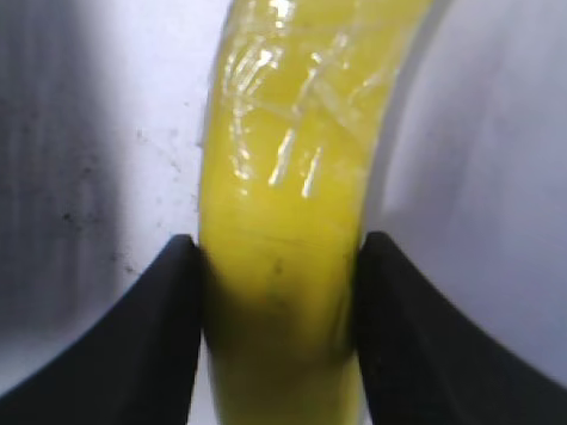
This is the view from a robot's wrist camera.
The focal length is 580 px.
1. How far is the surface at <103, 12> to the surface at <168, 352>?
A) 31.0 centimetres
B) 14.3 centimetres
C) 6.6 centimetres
C) 6.6 centimetres
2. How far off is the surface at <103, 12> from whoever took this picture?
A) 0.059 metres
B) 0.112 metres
B) 0.112 metres
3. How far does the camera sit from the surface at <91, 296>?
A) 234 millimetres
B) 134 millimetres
B) 134 millimetres
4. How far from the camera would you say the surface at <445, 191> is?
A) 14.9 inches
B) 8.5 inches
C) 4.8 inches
C) 4.8 inches
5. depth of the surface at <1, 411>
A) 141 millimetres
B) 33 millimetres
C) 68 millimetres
C) 68 millimetres
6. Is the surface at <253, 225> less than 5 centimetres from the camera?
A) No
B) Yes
A) No
